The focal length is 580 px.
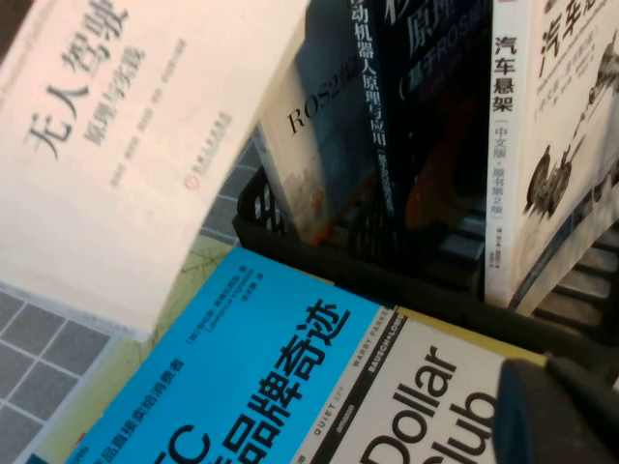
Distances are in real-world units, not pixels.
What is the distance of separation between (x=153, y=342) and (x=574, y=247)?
0.986ft

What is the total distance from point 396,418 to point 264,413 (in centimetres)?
7.0

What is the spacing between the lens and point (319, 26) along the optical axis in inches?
15.49

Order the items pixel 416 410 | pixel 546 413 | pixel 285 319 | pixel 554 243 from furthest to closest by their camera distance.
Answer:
pixel 554 243
pixel 285 319
pixel 416 410
pixel 546 413

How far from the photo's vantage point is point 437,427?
296 millimetres

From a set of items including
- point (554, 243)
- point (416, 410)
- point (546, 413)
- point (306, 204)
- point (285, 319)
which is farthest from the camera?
point (306, 204)

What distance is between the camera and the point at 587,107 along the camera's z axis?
0.342 metres

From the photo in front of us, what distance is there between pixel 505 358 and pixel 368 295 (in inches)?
3.28

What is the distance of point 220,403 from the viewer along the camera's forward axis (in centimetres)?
32.5

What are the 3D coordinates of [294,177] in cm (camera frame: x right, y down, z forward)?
(-1.0, -5.0, 43.0)

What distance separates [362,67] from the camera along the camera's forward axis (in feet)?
1.037

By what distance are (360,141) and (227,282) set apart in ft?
0.606

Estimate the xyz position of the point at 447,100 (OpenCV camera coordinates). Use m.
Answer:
(0.091, -0.094, 0.384)

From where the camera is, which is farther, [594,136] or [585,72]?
[594,136]

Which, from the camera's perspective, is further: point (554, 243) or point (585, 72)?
point (554, 243)

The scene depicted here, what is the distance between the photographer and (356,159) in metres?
0.490

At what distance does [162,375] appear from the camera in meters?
0.342

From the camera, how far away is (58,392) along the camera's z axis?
433 millimetres

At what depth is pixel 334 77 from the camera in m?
0.427

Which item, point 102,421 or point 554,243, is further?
point 554,243

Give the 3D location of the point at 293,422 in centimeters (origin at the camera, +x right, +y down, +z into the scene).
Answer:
(-0.8, 9.4, 31.1)

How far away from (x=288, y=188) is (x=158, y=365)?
15.9 centimetres

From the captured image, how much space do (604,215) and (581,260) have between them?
38mm
